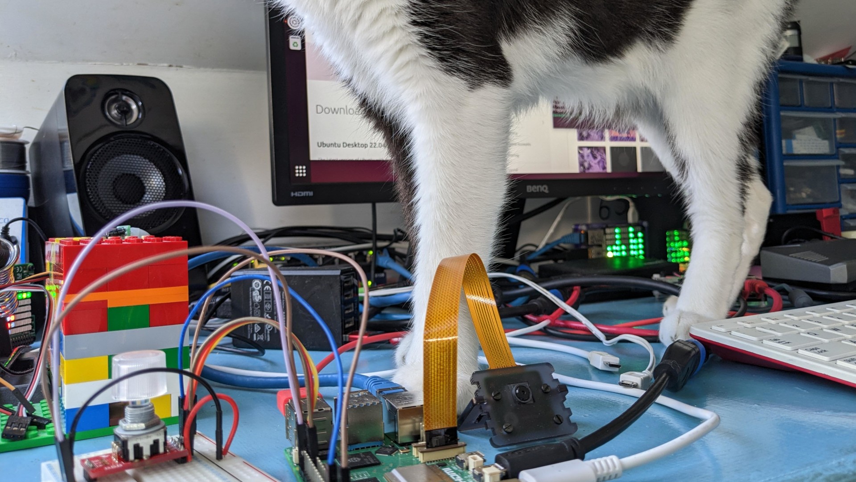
Distance of the orange ribbon cable at <448, 334> relative to the black power supply brick at <313, 290> (m)? Number only.
=> 0.173
What is the depth value of the orange ribbon cable at <448, 334> (m)? Number only.
=> 0.256
